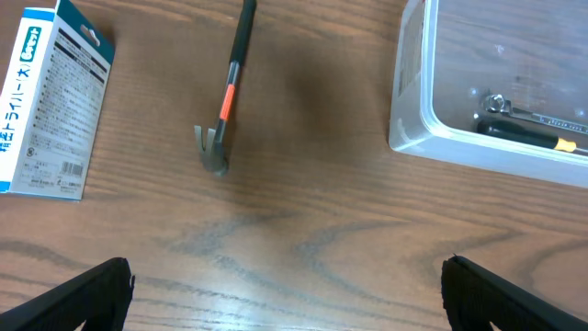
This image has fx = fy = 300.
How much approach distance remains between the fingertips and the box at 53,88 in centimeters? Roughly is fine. 15 centimetres
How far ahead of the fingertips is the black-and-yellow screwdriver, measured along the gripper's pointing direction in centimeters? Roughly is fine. 22 centimetres
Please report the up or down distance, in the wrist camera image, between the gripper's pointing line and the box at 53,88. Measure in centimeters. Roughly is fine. up: 3 centimetres
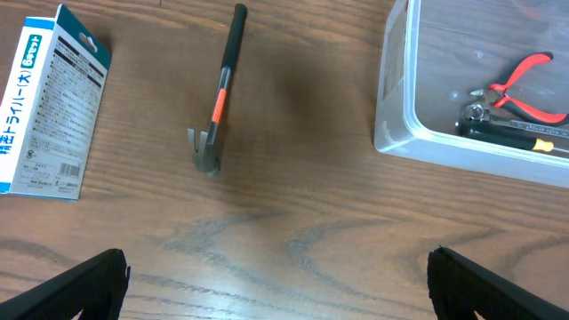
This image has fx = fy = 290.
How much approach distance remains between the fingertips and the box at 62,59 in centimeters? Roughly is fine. 17 centimetres
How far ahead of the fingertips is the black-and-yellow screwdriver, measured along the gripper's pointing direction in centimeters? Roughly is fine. 22 centimetres
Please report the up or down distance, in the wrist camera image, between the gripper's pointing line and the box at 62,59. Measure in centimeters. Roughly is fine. up: 4 centimetres
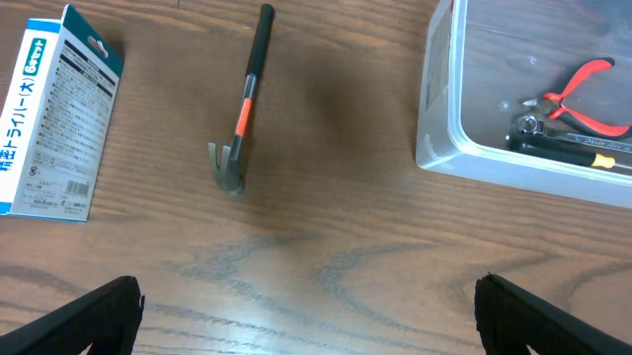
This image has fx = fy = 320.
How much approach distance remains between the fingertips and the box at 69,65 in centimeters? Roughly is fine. 17 centimetres
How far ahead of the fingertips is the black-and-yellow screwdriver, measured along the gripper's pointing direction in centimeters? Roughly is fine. 22 centimetres
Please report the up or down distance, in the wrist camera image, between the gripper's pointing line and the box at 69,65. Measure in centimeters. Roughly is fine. up: 4 centimetres
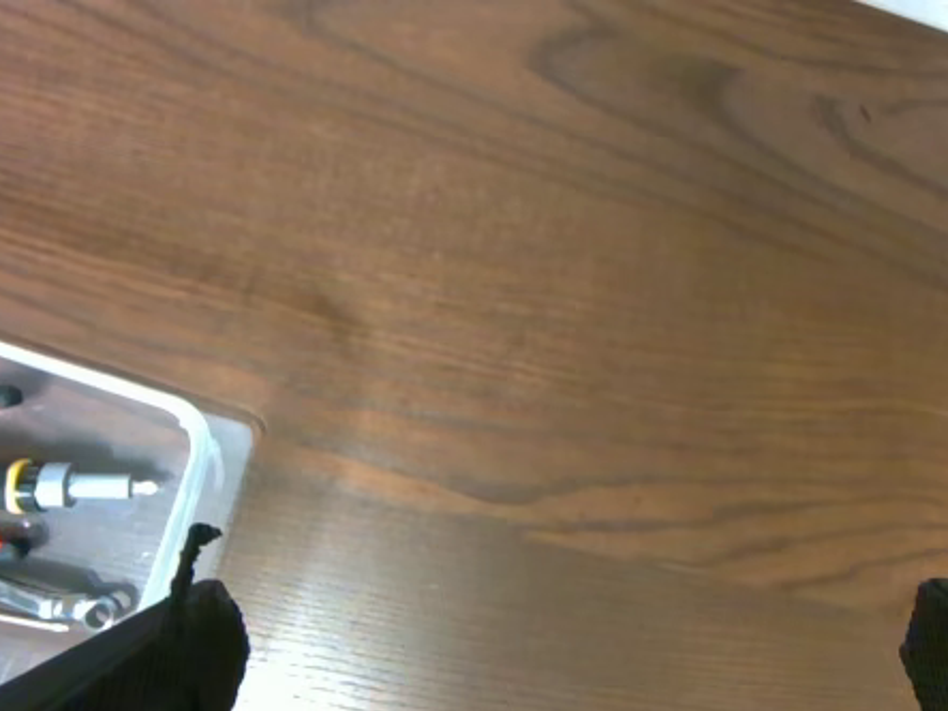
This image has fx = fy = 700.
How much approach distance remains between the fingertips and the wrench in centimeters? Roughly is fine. 19 centimetres
